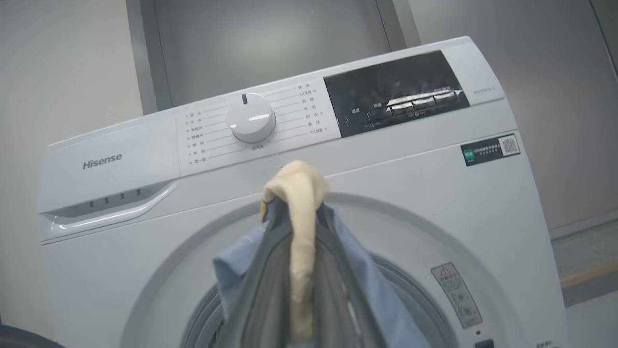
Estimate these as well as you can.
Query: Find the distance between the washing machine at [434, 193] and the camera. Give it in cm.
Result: 25.7 cm.
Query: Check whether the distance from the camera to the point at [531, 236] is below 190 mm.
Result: No.
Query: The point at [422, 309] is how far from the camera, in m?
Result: 0.256 m.
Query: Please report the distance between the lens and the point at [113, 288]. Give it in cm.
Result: 26.4 cm.
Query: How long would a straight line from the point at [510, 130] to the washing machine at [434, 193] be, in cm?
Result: 11.7 cm.
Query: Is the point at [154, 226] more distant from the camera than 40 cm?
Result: No.
